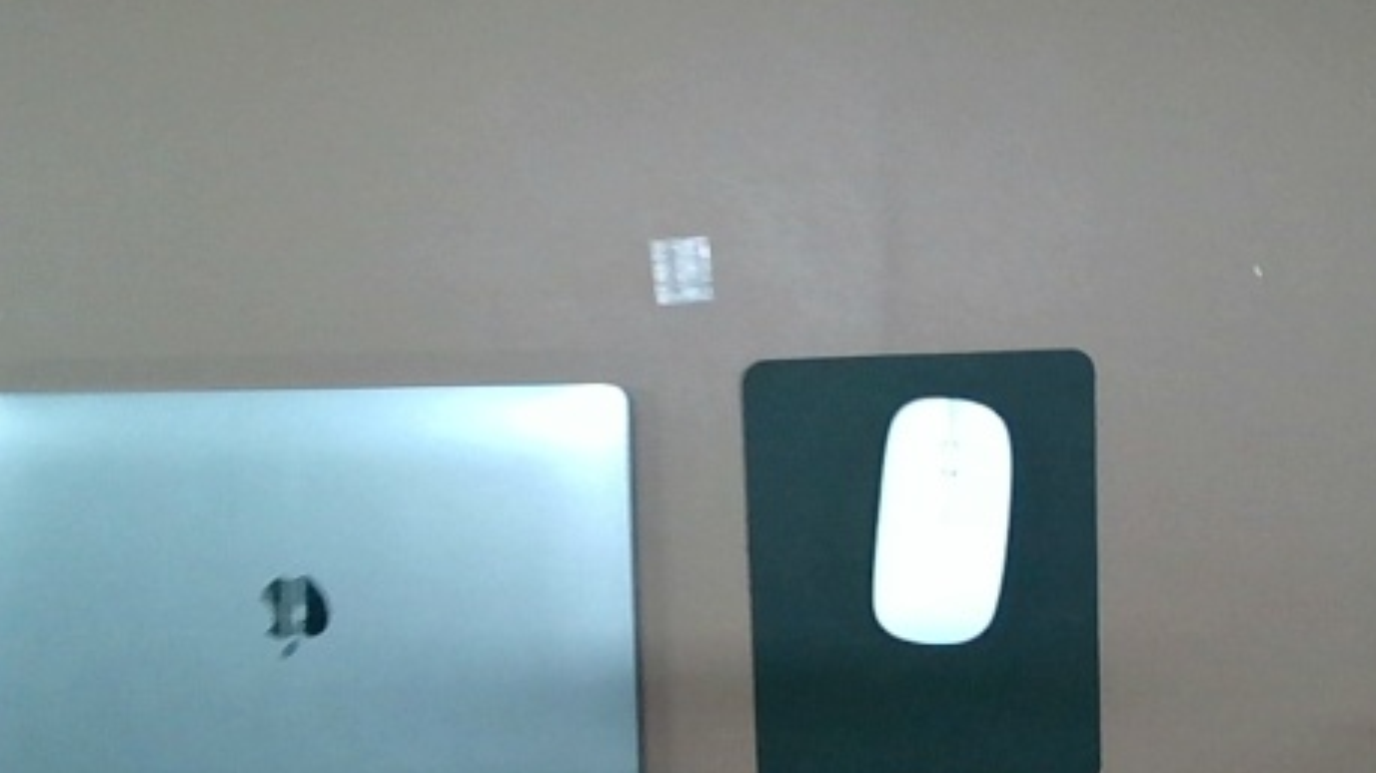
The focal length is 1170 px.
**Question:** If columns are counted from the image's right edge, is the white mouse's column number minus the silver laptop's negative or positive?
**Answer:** negative

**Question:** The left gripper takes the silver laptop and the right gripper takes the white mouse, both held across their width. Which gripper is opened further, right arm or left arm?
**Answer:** left arm

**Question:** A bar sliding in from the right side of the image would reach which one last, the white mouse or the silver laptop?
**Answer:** the silver laptop

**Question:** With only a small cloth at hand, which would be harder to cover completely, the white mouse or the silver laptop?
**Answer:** the silver laptop

